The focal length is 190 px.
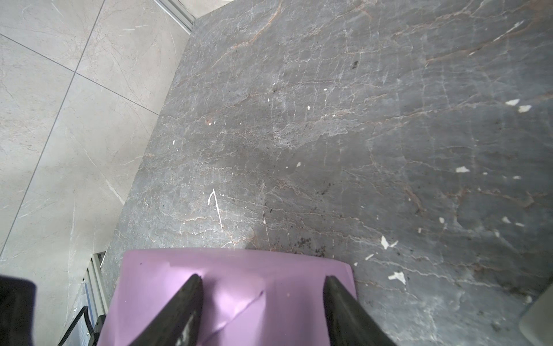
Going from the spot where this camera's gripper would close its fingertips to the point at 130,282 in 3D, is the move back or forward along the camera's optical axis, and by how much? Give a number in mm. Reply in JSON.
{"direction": "forward", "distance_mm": 31}

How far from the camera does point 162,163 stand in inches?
17.78

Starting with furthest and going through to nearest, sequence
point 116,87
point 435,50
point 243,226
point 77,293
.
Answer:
point 77,293, point 116,87, point 243,226, point 435,50

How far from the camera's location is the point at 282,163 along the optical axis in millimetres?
245

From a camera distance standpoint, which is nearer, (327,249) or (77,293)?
(327,249)

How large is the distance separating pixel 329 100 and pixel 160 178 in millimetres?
384

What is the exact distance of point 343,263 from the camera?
0.173 metres

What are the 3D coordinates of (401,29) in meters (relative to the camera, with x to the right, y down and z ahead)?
(0.139, -0.137, 0.197)

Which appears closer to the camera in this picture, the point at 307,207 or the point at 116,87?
the point at 307,207

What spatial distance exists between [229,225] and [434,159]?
0.236 m

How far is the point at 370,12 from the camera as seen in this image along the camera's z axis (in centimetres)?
22.2

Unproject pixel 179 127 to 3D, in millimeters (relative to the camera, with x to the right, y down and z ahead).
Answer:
(-196, -97, 443)

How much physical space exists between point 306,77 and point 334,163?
12.1 cm

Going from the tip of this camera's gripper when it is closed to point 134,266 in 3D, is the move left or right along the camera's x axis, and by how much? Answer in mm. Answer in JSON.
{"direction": "left", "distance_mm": 86}

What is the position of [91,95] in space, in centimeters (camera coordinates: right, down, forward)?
(-44.4, -18.5, 49.5)

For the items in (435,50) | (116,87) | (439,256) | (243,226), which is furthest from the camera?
(116,87)

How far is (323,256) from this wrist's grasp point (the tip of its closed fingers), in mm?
113

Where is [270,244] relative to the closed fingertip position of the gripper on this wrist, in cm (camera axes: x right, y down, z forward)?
(0.7, 2.8, 13.3)

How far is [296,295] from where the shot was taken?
0.095 meters

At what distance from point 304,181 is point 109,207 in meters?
0.631

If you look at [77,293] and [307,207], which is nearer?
[307,207]

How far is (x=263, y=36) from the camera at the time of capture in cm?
33.5

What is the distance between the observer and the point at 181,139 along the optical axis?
425 millimetres

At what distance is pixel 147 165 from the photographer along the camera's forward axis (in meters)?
0.501

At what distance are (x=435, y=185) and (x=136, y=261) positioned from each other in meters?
0.226

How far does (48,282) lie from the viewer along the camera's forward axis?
1.711 ft

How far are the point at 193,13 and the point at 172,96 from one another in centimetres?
26.4
